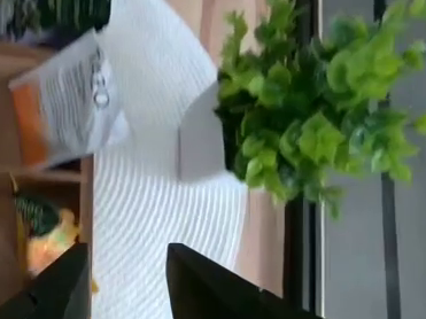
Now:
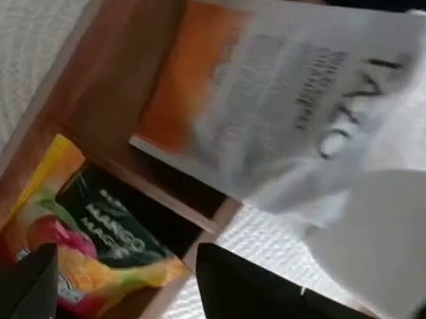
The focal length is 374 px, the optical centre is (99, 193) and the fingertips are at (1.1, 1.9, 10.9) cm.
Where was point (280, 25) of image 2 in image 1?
[51, 71]
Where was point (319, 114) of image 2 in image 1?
[87, 90]
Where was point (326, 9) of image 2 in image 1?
[62, 53]
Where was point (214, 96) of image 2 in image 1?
[46, 119]
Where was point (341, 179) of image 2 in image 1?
[115, 108]
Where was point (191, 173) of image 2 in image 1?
[59, 161]
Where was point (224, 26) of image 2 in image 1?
[31, 89]
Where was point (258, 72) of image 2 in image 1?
[56, 94]
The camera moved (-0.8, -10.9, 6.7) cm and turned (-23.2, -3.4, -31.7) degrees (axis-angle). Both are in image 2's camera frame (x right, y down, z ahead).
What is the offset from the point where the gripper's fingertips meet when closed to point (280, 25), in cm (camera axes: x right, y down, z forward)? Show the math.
Match in image 1: (51, 71)
Lens distortion: small
Corrected for the turn = (51, 71) rotated by (23.2, 3.4, 31.7) degrees = (202, -129)
Shift in y = -129 − 25 = -154 px
Pixels from centre = -129 − 193 = -322 px
Depth = (focal length × move down − pixels from centre × move ahead) / shift = (374 × (-10.9) − (-322) × 6.7) / (-154) = (-4076.6 − (-2157.4)) / (-154) = -1919.2 / (-154) = 12.5 cm
Right of the camera = (x − centre x) × depth / focal length = (280 − 99) × 12.5 / 374 = 6.0 cm
Down from the camera = (y − centre y) × depth / focal length = (25 − 193) × 12.5 / 374 = -5.6 cm
From the fingertips = (right, down, depth) − fingertips = (6.0, -5.6, 12.5) − (1.1, 1.9, 10.9) = (4.9, -7.5, 1.6) cm
Would closing now pinch that exact spot? no
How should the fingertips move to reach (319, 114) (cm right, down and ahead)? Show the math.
Match in image 1: (87, 90)
Lens distortion: small
Corrected for the turn = (87, 90) rotated by (23.2, 3.4, 31.7) degrees = (225, -78)
Shift in y = -78 − 114 = -192 px
Pixels from centre = -78 − 193 = -271 px
Depth = (focal length × move down − pixels from centre × move ahead) / shift = (374 × (-10.9) − (-271) × 6.7) / (-192) = (-4076.6 − (-1815.7)) / (-192) = -2260.9 / (-192) = 11.8 cm
Right of the camera = (x − centre x) × depth / focal length = (319 − 99) × 11.8 / 374 = 6.9 cm
Down from the camera = (y − centre y) × depth / focal length = (114 − 193) × 11.8 / 374 = -2.5 cm
From the fingertips = (right, down, depth) − fingertips = (6.9, -2.5, 11.8) − (1.1, 1.9, 10.9) = (5.8, -4.4, 0.9) cm
Would closing now pinch that exact spot? no
